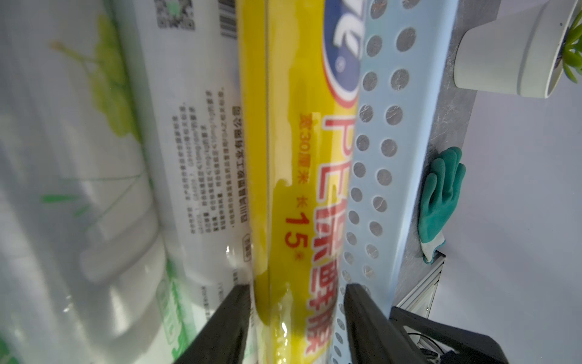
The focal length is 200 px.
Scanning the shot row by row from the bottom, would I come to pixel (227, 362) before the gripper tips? Yes.
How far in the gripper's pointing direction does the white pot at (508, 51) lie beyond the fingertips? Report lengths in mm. 192 mm.
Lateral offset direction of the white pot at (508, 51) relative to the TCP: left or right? Right.
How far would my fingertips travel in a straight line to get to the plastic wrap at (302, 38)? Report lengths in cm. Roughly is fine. 9 cm.
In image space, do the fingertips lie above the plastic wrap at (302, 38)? No.
